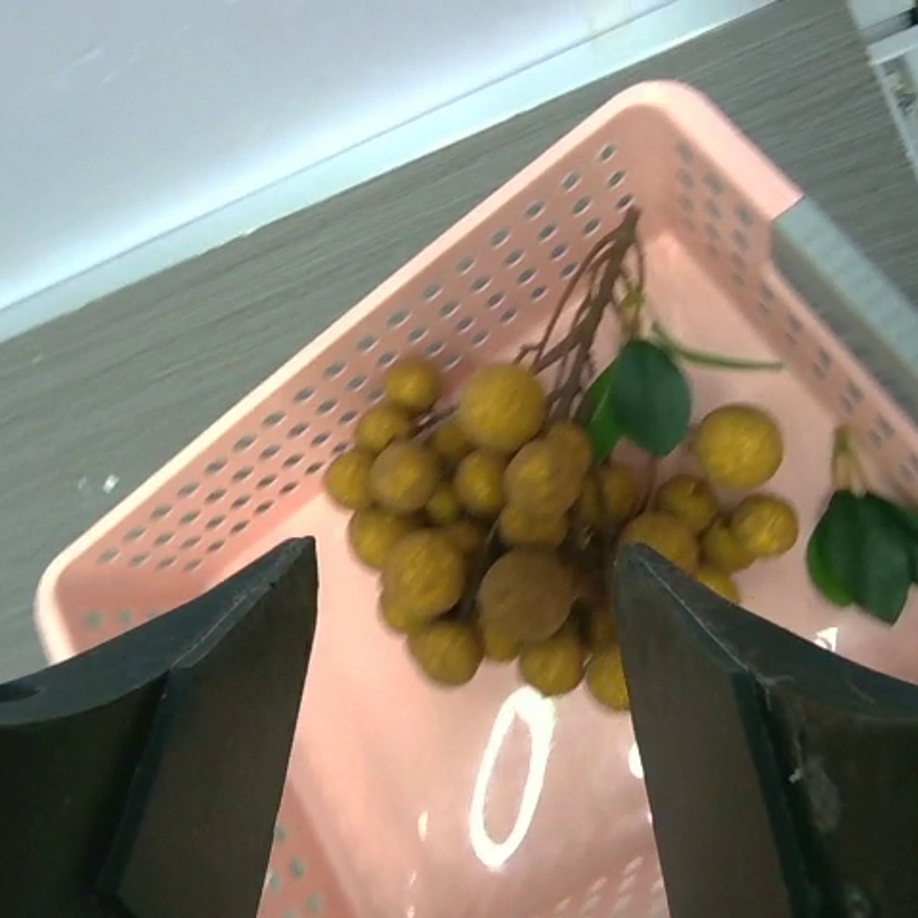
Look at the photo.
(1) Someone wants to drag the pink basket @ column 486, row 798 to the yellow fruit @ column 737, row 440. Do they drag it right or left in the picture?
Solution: right
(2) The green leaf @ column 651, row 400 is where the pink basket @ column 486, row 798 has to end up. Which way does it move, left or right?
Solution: right
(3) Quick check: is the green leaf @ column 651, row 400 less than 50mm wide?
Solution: yep
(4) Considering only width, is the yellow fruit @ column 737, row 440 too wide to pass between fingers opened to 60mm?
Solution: nope
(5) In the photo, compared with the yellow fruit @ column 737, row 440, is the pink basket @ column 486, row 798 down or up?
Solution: down
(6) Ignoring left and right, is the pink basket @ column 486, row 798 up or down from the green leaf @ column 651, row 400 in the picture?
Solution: down
